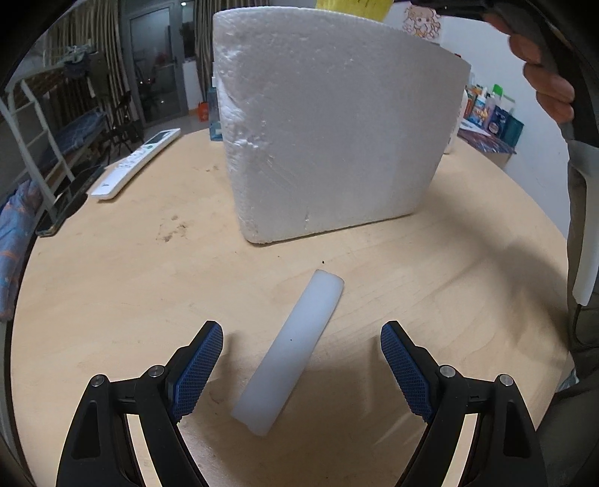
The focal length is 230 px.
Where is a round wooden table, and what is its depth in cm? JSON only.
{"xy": [112, 281], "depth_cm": 14.9}
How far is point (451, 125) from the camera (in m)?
0.128
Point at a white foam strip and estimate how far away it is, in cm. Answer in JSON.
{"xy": [292, 348], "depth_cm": 12.8}
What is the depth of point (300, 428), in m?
0.101
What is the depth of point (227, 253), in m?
0.172
